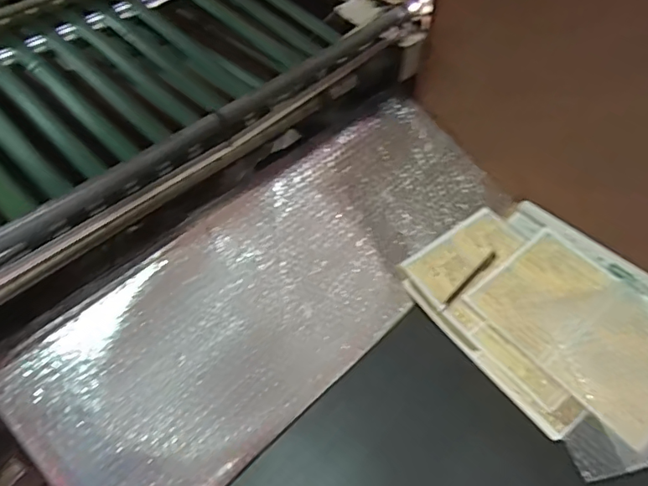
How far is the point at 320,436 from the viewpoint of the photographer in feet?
2.286

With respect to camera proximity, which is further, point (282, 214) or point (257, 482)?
point (282, 214)

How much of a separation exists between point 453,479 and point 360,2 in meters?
0.809

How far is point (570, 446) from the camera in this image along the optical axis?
0.673m

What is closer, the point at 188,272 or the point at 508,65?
the point at 188,272

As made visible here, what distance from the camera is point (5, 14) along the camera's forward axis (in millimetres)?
885

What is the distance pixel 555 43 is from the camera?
2.638ft

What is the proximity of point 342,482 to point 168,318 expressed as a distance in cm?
31.4

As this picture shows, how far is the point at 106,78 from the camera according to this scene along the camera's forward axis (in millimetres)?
932

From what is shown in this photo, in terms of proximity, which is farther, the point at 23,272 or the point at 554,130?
the point at 554,130

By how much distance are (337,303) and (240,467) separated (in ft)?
0.865

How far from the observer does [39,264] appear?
600 mm

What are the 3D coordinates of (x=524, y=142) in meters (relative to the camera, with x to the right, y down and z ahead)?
(0.345, -0.175, 0.901)

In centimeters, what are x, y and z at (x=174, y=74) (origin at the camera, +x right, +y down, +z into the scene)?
(-28.1, -31.6, 96.0)

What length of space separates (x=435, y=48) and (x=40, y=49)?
660mm

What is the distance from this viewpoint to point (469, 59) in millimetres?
876

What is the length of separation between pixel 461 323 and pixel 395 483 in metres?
0.251

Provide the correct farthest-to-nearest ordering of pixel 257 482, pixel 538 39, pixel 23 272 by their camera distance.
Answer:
pixel 538 39 > pixel 257 482 > pixel 23 272

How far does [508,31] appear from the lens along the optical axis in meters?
0.820

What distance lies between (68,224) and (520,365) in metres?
0.630

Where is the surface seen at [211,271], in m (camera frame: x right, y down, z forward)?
(-0.165, 0.041, 0.752)

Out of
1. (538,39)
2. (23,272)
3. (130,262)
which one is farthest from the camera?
(538,39)

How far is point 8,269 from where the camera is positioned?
0.573 m
